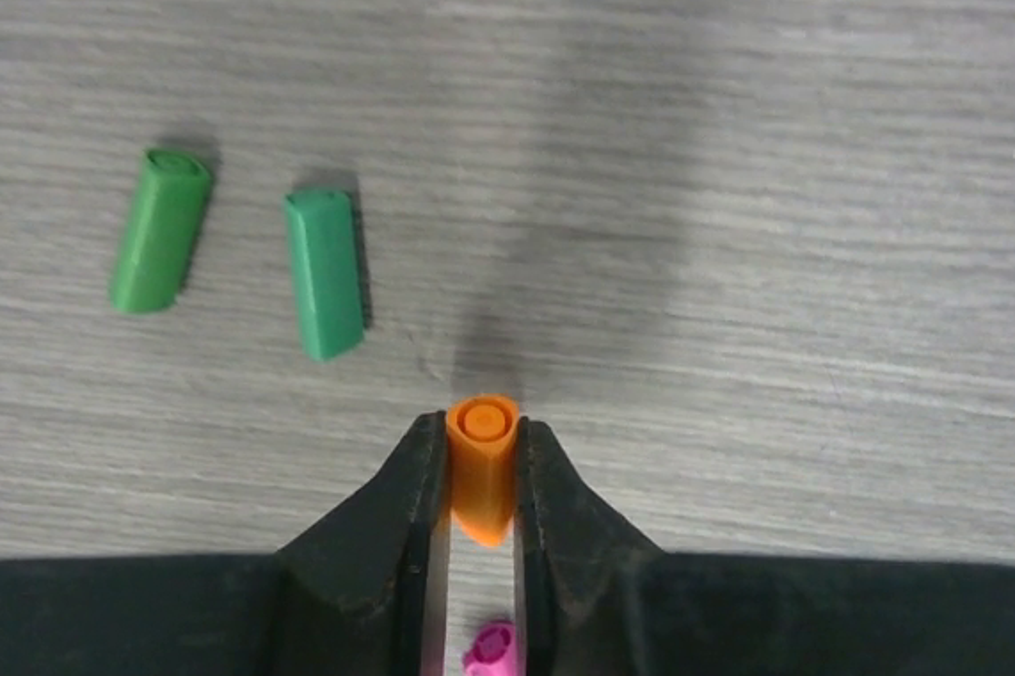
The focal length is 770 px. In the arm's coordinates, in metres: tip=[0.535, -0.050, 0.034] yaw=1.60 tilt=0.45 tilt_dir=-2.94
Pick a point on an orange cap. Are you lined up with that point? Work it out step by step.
Orange cap: at (482, 465)
Spot straight below the gripper: (482, 403)
Gap right in the image ≈ 0.003 m
Gap up in the image ≈ 0.005 m (measured in the arm's xy plane; from this camera angle, the point appears below the landing spot)
Image right, in the arm's axes = (cos(yaw), sin(yaw)) = (cos(1.60), sin(1.60)) = (-0.029, 1.000)
Image up, in the arm's axes = (-sin(yaw), cos(yaw)) = (-1.000, -0.029)
Move = gap right * image right + gap up * image up = 0.003 * (-0.029, 1.000) + 0.005 * (-1.000, -0.029) = (-0.005, 0.003) m
Target = tip + move = (0.535, -0.050) + (-0.005, 0.003) = (0.530, -0.047) m
Length of the move = sqrt((-0.005)^2 + 0.003^2) = 0.006 m
Lined up (within 0.02 m)? 0.006 < 0.02, so yes
